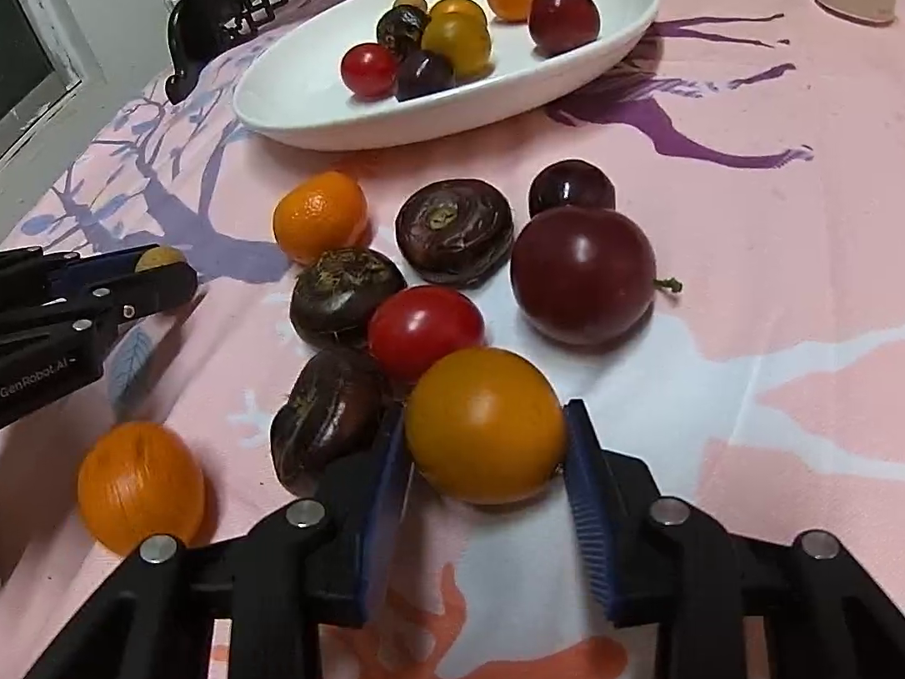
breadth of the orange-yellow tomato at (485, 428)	36 millimeters
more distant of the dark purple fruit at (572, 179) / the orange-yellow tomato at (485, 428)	the dark purple fruit
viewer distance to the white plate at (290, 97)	293 millimeters
